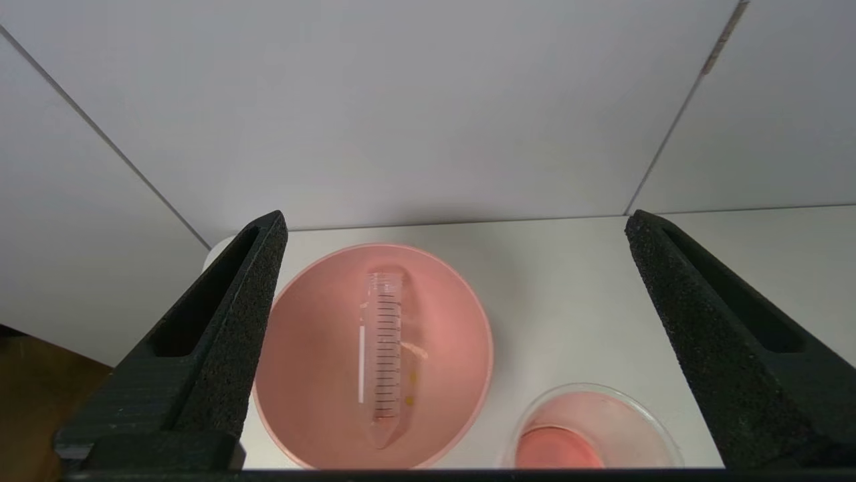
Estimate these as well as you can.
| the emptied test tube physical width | 0.028 m |
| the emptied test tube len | 0.121 m |
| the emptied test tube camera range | 0.293 m |
